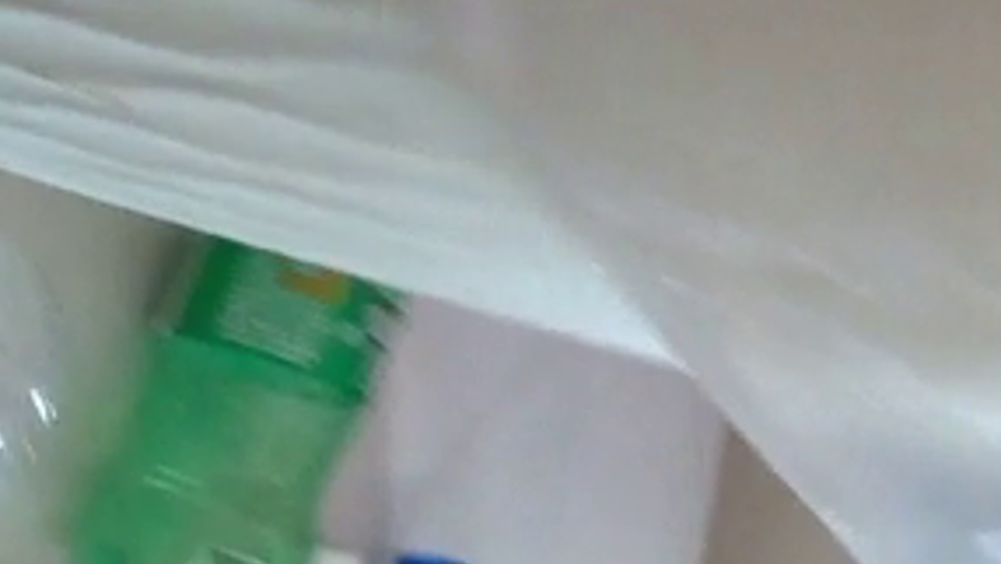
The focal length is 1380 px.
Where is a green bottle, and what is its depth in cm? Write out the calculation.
Pixel: (201, 513)
Endpoints: (135, 401), (329, 471)
Apparent size = sqrt((329 - 135)**2 + (471 - 401)**2) = 206 px
True size ~ 5.4 cm
Distance = focal length * true size / apparent size = 1380 * 5.4 / 206 = 36.2 cm
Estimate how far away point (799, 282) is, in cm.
12.7
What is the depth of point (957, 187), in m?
0.107
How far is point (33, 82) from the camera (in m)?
0.205
